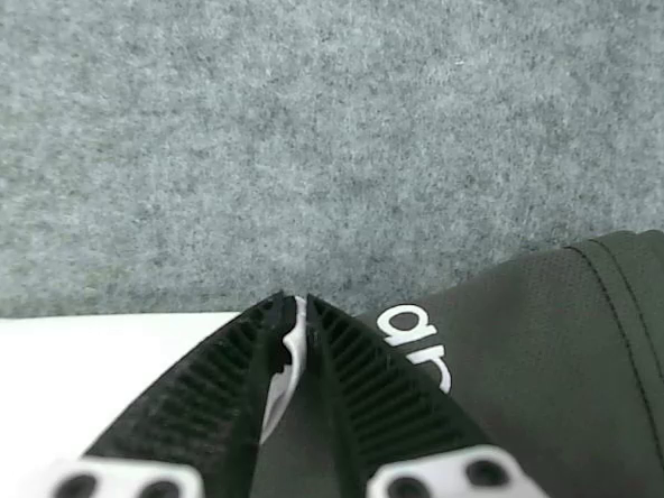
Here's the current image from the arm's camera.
Can you tell how far the black shirt located at (542, 404) is from the camera?
Answer: roughly 130 mm
The table located at (319, 112) is how far from the camera?
Answer: roughly 147 mm
The surface at (67, 496) — depth?
Answer: roughly 73 mm
Which is closer to where the photo was taken from, the surface at (504, 467) or the surface at (46, 238)?
Answer: the surface at (504, 467)
The surface at (392, 82) is how far from the black shirt located at (542, 404)?
Answer: roughly 97 mm
How far does the surface at (392, 82) lie from the point of view of this shot?
Answer: roughly 149 mm
